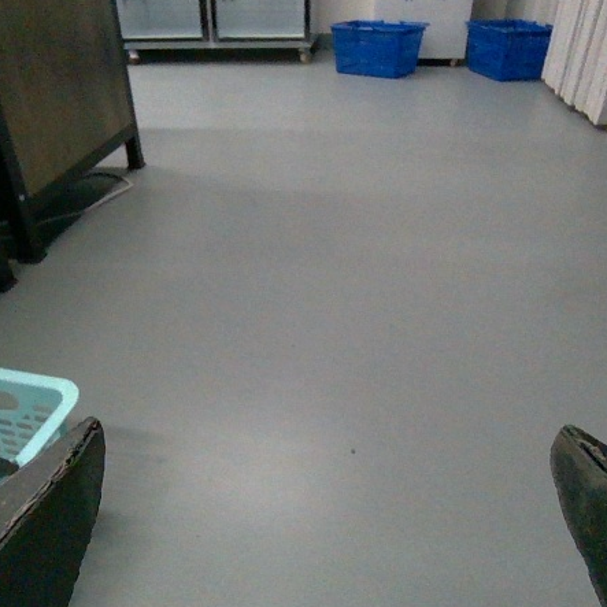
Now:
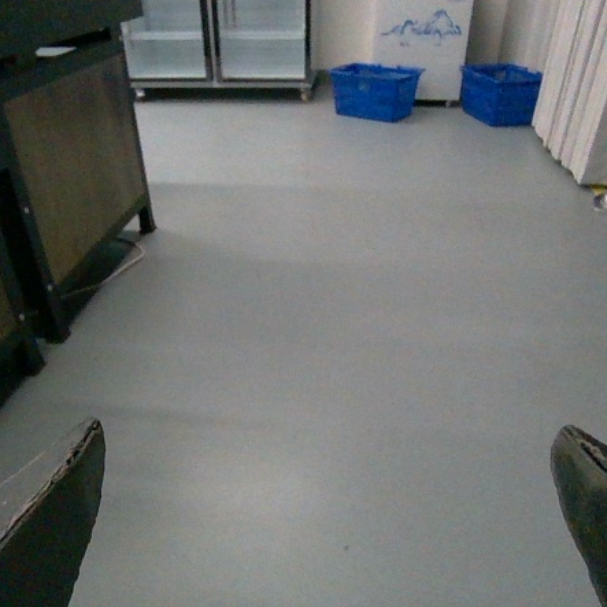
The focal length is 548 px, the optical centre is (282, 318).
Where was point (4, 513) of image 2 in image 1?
on the gripper
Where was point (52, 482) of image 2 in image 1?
on the gripper
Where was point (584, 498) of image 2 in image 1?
on the gripper
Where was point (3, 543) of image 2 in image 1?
on the gripper
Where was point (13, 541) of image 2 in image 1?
on the gripper
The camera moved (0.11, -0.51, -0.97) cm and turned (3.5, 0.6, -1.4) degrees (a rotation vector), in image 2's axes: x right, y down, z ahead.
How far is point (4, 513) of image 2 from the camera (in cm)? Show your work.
In image 1: it moves with the camera, so can't triangulate
Estimated depth ≈ 7.2 cm
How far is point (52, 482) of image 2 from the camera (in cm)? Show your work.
In image 1: it moves with the camera, so can't triangulate
Estimated depth ≈ 7.9 cm
